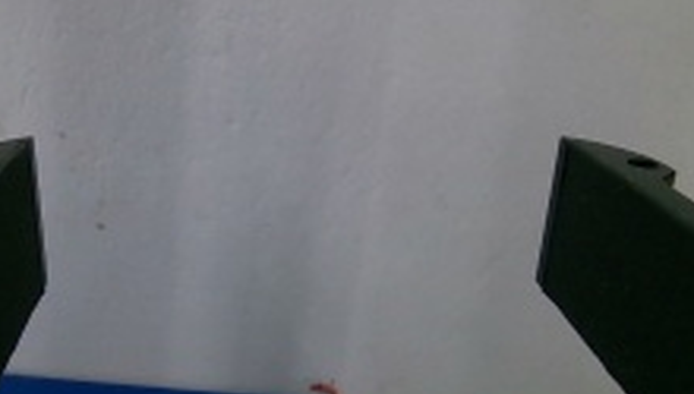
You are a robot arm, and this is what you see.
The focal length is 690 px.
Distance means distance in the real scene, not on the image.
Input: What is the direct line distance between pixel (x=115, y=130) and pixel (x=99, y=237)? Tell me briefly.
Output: Roughly 37 mm.
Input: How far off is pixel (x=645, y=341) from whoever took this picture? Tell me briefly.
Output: 95 mm from the camera.
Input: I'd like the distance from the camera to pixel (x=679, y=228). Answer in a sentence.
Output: That's 88 mm.
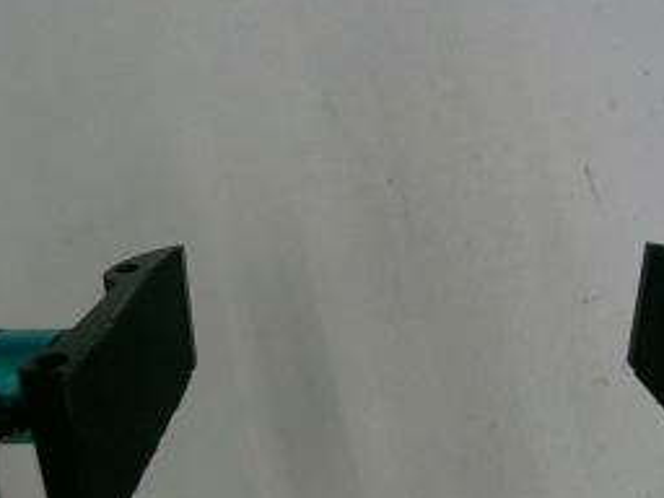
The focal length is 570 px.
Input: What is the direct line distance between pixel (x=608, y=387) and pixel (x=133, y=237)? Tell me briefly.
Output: Roughly 164 mm.
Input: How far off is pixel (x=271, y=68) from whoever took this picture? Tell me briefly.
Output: 188 mm from the camera.
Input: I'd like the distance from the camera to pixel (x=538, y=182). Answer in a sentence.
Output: That's 193 mm.
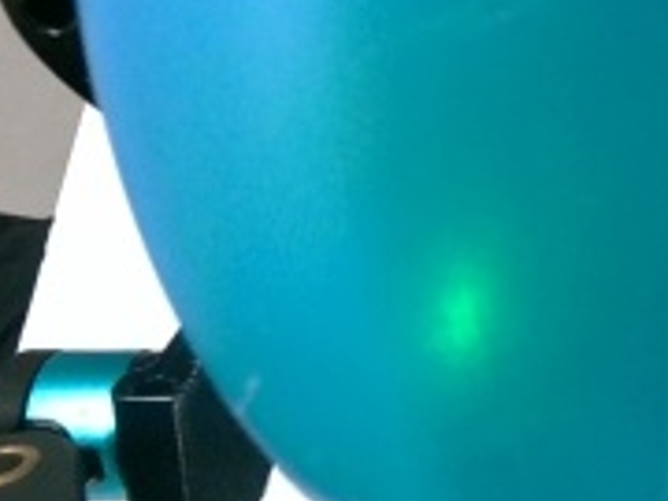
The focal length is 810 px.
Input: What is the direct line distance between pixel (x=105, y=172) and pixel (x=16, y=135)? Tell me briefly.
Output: Roughly 883 mm.
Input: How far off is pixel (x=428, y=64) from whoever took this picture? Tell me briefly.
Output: 40 mm from the camera.
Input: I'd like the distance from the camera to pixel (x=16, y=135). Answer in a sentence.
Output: That's 1092 mm.
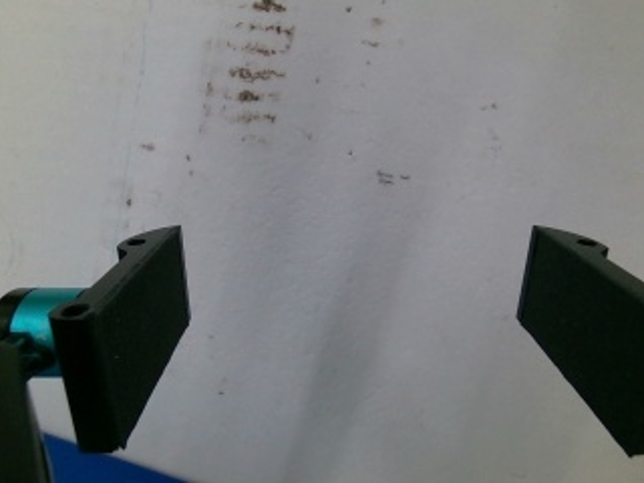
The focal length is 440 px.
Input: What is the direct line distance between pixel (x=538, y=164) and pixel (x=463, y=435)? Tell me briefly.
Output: Roughly 139 mm.
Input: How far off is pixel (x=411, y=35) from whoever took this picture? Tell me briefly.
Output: 209 mm from the camera.
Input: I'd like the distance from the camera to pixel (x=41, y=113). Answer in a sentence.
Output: That's 236 mm.
